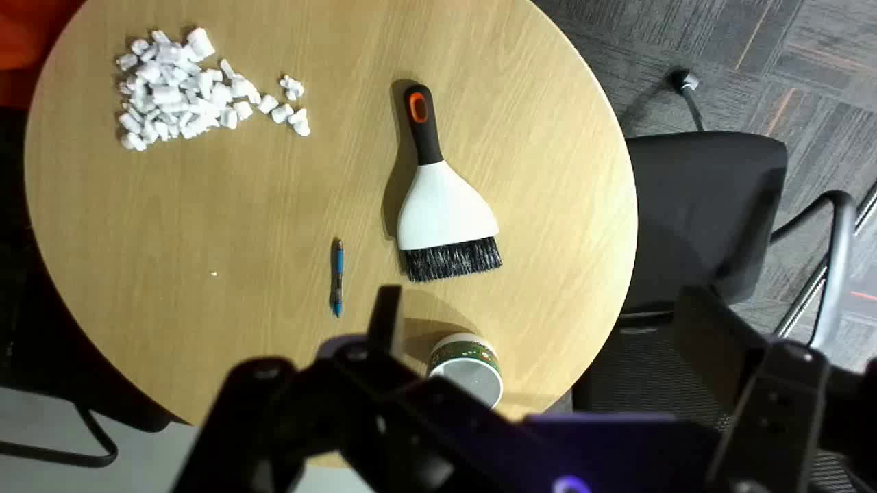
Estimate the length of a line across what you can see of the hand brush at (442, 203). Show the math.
True size ≈ 29.2 cm
Edges: (422, 85), (455, 275)
Size in the image = √((455 − 422)² + (275 − 85)²) = 193 px
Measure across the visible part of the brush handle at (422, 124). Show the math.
True size ≈ 10.5 cm
Edges: (415, 85), (430, 163)
Size in the image = √((430 − 415)² + (163 − 85)²) = 79 px
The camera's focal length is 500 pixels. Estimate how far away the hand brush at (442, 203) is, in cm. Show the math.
Depth = focal length × true size ÷ size in the image = 500 × 29.2 ÷ 193 = 75.6 cm
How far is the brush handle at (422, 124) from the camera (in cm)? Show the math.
Depth = focal length × true size ÷ size in the image = 500 × 10.5 ÷ 79 = 66.5 cm
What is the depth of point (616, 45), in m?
1.42
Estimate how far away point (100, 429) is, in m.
1.22
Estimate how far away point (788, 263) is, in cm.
175.3
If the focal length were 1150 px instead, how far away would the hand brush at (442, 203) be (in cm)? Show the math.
Depth = focal length × true size ÷ size in the image = 1150 × 29.2 ÷ 193 = 174.0 cm
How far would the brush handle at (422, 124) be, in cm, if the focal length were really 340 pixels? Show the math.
Depth = focal length × true size ÷ size in the image = 340 × 10.5 ÷ 79 = 45.2 cm
